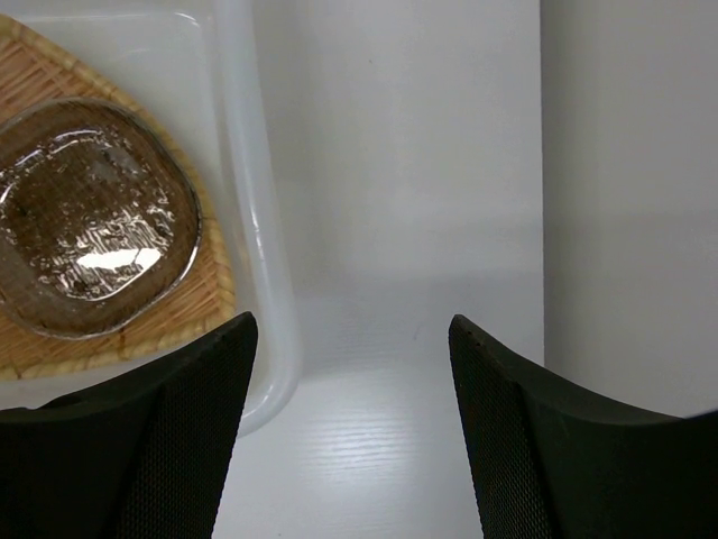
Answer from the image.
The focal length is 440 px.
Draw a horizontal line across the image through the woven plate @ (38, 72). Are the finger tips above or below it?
below
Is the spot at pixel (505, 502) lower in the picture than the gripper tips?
yes
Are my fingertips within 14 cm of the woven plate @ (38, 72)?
no
